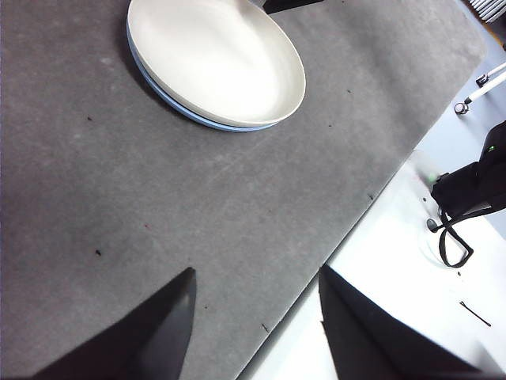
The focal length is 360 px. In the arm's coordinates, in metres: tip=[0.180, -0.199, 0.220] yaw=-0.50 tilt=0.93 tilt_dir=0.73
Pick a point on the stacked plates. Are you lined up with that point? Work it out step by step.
Stacked plates: at (217, 59)
Going straight down, the gripper lands at: (159, 339)
Offset right in the image ≈ 0.025 m
Offset up in the image ≈ 0.299 m
Image right, in the arm's axes = (cos(yaw), sin(yaw)) = (cos(-0.50), sin(-0.50)) = (0.878, -0.479)
Image up, in the arm's axes = (-sin(yaw), cos(yaw)) = (0.479, 0.878)
Move = offset right × image right + offset up × image up = 0.025 × (0.878, -0.479) + 0.299 × (0.479, 0.878) = (0.165, 0.251) m
New position = tip + move = (0.180, -0.199) + (0.165, 0.251) = (0.345, 0.052) m
Length of the move = √(0.165² + 0.251²) = 0.300 m
Lined up (within 0.02 m)? 0.300 ≥ 0.02, so no
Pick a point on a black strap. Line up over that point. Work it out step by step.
Black strap: at (444, 239)
Going straight down, the gripper lands at: (159, 339)
Offset right in the image ≈ 0.364 m
Offset up in the image ≈ 0.139 m
Image right, in the arm's axes = (cos(yaw), sin(yaw)) = (cos(-0.50), sin(-0.50)) = (0.878, -0.479)
Image up, in the arm's axes = (-sin(yaw), cos(yaw)) = (0.479, 0.878)
Move = offset right × image right + offset up × image up = 0.364 × (0.878, -0.479) + 0.139 × (0.479, 0.878) = (0.386, -0.052) m
New position = tip + move = (0.180, -0.199) + (0.386, -0.052) = (0.566, -0.251) m
Length of the move = √(0.386² + (-0.052)²) = 0.389 m
Already lined up (within 0.02 m)? 0.389 ≥ 0.02, so no
